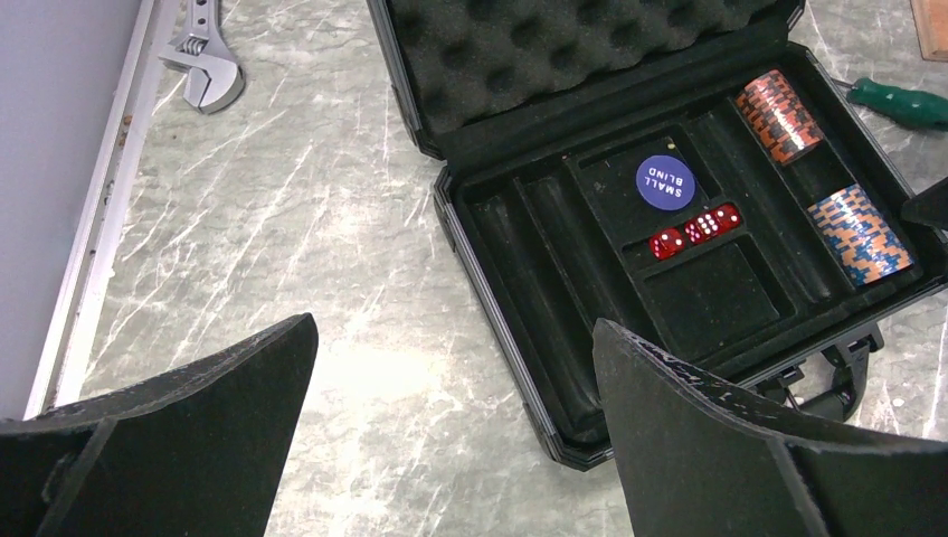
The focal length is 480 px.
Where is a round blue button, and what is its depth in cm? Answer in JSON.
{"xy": [663, 176], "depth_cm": 38.2}
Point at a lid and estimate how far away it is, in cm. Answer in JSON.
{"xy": [482, 55], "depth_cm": 31.2}
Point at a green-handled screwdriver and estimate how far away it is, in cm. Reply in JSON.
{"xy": [917, 109], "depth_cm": 41.3}
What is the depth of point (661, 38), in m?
0.352
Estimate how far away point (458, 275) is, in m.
0.364
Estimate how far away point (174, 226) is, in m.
0.362
